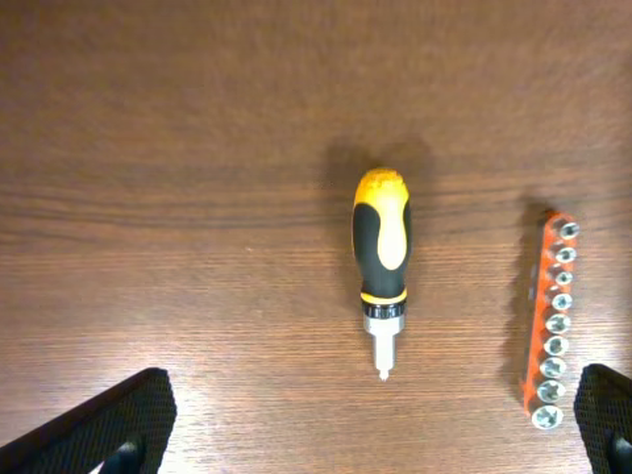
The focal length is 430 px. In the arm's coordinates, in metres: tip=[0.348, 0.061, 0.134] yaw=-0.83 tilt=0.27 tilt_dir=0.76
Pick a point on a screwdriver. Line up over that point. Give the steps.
Screwdriver: at (381, 203)
Going straight down, the gripper lands at: (376, 263)
Offset right in the picture ≈ 0.002 m
Offset up in the picture ≈ 0.029 m
Picture right, in the arm's axes = (cos(yaw), sin(yaw)) = (cos(-0.83), sin(-0.83)) = (0.675, -0.738)
Picture up, in the arm's axes = (-sin(yaw), cos(yaw)) = (0.738, 0.675)
Move = offset right × picture right + offset up × picture up = 0.002 × (0.675, -0.738) + 0.029 × (0.738, 0.675) = (0.023, 0.018) m
New position = tip + move = (0.348, 0.061) + (0.023, 0.018) = (0.371, 0.079) m
Distance to move = √(0.023² + 0.018²) = 0.029 m
Lined up before moving (within 0.02 m)? 0.029 ≥ 0.02, so no
